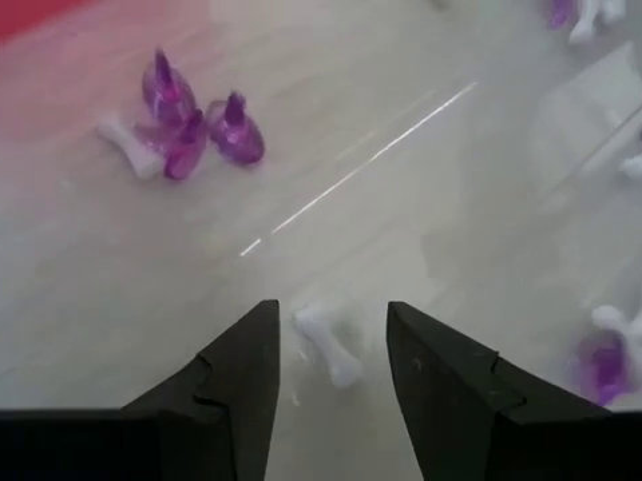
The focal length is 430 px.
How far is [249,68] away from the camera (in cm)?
14.4

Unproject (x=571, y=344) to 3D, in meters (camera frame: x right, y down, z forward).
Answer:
(0.080, 0.033, 0.142)

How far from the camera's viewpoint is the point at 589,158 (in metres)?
0.164

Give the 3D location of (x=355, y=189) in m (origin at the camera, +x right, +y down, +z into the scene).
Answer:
(0.011, -0.016, 0.140)

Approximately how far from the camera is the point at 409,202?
143 millimetres

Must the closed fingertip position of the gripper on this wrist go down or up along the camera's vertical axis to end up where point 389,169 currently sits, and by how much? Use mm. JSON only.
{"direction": "up", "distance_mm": 44}

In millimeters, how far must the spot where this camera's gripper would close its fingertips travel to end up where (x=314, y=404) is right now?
28

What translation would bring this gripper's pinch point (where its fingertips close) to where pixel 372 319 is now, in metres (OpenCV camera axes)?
(0.012, 0.004, 0.020)

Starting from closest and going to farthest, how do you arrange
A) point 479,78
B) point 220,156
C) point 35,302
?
point 35,302, point 220,156, point 479,78

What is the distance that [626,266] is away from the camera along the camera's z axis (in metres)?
0.154

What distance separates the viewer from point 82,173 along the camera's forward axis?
0.123 m

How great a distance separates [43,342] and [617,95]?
0.217 metres

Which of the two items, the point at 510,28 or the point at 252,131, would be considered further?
the point at 510,28

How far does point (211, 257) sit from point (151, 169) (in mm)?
32

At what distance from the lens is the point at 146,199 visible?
0.409 ft

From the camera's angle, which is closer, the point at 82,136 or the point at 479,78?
the point at 82,136

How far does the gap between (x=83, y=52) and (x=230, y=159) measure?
59 millimetres

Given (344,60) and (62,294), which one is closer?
(62,294)

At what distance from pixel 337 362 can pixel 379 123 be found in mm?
80

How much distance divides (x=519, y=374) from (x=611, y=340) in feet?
0.315

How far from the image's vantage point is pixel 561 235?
15.2 centimetres

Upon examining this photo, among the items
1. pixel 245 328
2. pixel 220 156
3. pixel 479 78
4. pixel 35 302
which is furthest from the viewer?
pixel 479 78

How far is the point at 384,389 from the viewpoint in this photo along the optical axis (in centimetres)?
12.5

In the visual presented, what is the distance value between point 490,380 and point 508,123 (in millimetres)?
120

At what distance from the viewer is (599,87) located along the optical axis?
17.5 centimetres

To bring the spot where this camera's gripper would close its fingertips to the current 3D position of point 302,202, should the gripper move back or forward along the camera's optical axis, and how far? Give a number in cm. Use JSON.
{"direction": "forward", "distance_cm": 2.5}

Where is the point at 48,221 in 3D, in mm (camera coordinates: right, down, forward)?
(-77, -5, 117)
